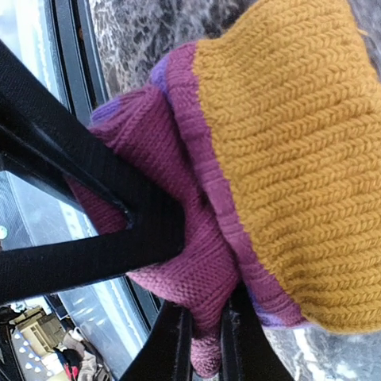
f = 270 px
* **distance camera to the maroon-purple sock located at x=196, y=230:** 7.2 cm
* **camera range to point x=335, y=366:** 7.5 cm
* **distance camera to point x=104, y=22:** 9.9 cm
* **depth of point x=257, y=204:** 6.0 cm
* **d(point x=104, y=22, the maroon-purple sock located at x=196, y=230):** 9.6 cm
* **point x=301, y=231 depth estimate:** 5.5 cm
